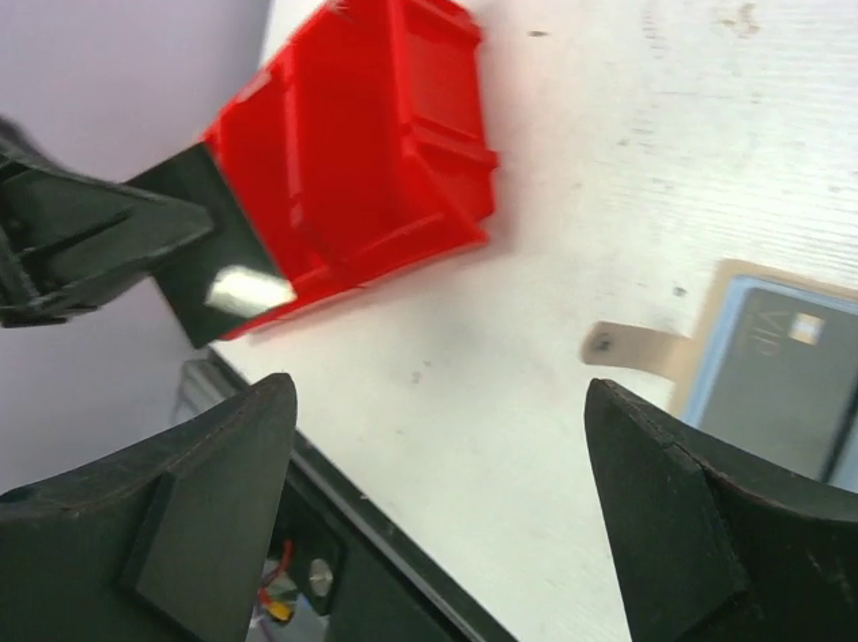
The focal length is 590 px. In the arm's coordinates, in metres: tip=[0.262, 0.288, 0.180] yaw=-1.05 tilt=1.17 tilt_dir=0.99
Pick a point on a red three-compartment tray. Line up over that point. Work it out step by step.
Red three-compartment tray: at (345, 141)
Spot straight below the gripper: (709, 381)
Error right in the picture ≈ -0.242 m
Error up in the picture ≈ 0.172 m
Picture right, in the arm's axes = (cos(yaw), sin(yaw)) = (cos(-1.05), sin(-1.05)) = (0.498, -0.867)
Picture up, in the arm's axes = (-sin(yaw), cos(yaw)) = (0.867, 0.498)
Move = error right · picture right + error up · picture up = -0.242 · (0.498, -0.867) + 0.172 · (0.867, 0.498) = (0.029, 0.295) m
Target = tip + move = (0.262, 0.288) + (0.029, 0.295) = (0.291, 0.583) m
Distance to move = √(0.029² + 0.295²) = 0.296 m
Lined up before the move (within 0.02 m)? 0.296 ≥ 0.02, so no
